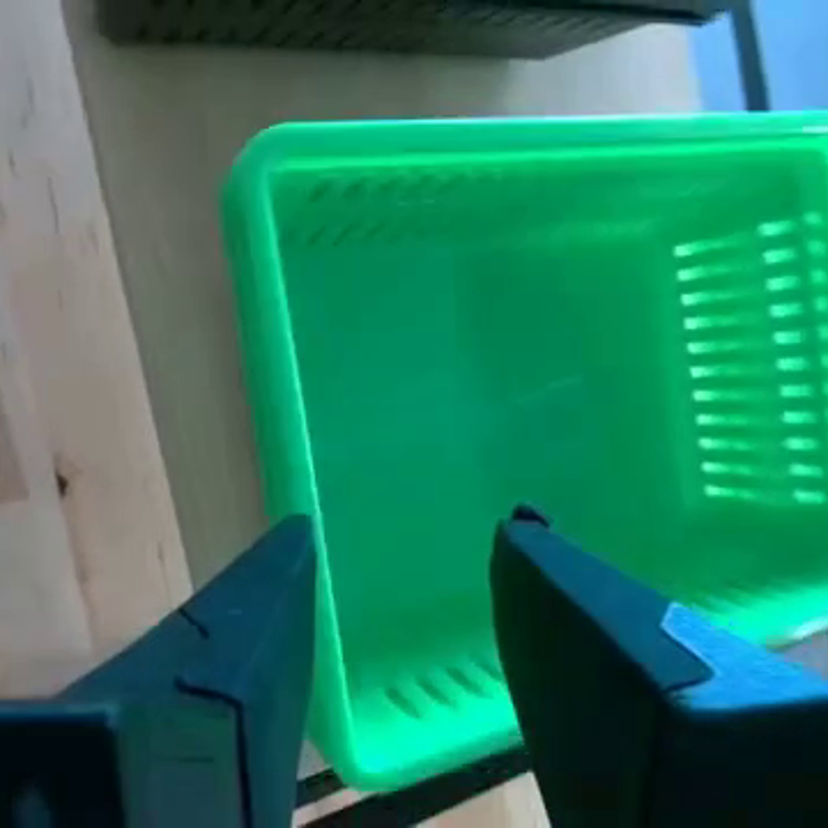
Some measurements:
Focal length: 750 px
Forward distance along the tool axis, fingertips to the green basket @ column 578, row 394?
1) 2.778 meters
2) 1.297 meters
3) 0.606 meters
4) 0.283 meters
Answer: 4
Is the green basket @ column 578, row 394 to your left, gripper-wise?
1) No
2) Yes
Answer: 1
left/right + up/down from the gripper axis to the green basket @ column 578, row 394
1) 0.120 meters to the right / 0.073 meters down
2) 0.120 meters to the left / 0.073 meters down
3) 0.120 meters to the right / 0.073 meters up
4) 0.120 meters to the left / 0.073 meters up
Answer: 1
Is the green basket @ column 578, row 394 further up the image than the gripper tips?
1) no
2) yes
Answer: 2
